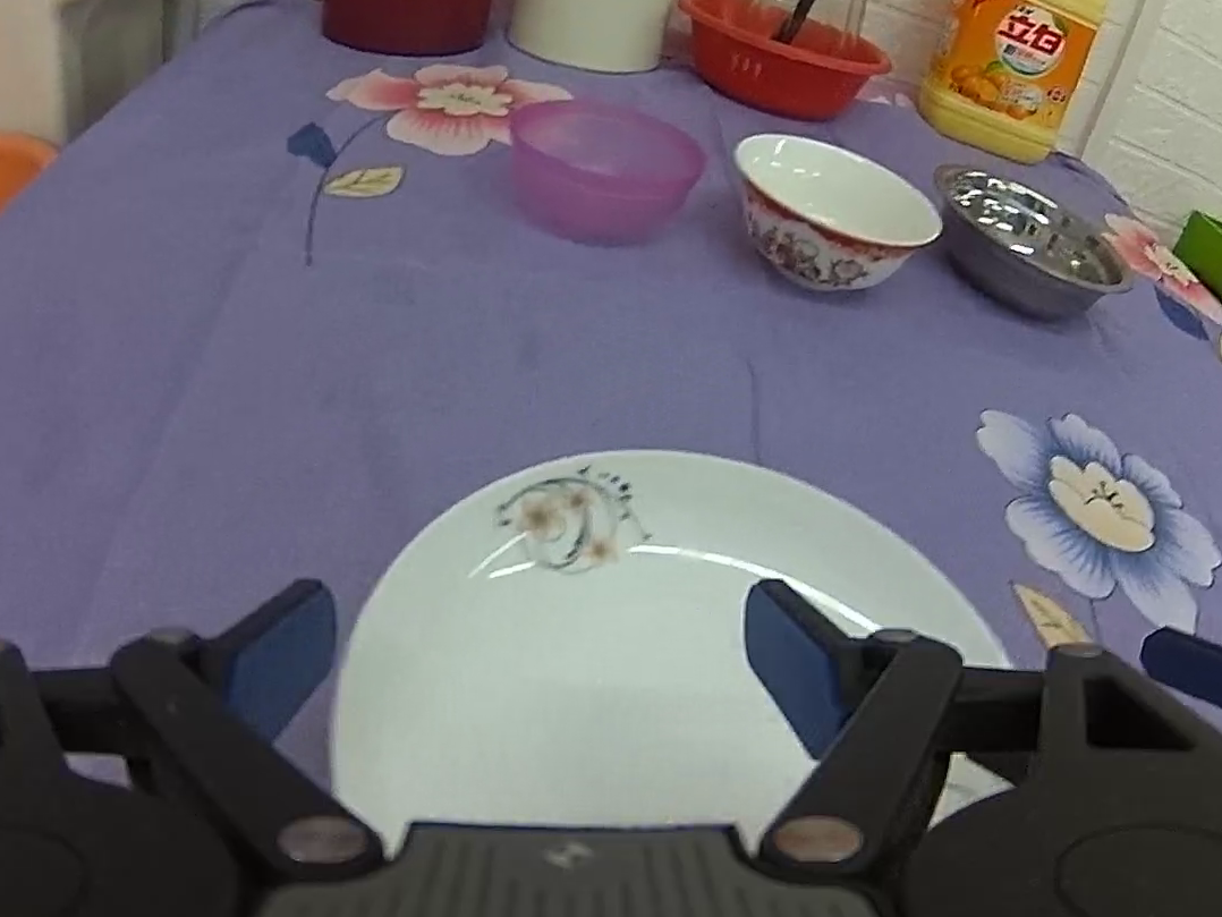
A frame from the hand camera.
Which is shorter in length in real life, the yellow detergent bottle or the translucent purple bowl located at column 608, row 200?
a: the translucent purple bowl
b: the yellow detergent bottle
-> a: the translucent purple bowl
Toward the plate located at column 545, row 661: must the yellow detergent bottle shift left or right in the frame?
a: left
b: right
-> a: left
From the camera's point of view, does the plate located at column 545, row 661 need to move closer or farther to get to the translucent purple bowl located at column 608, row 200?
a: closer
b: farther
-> b: farther
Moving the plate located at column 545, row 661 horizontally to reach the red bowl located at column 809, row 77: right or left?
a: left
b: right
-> b: right
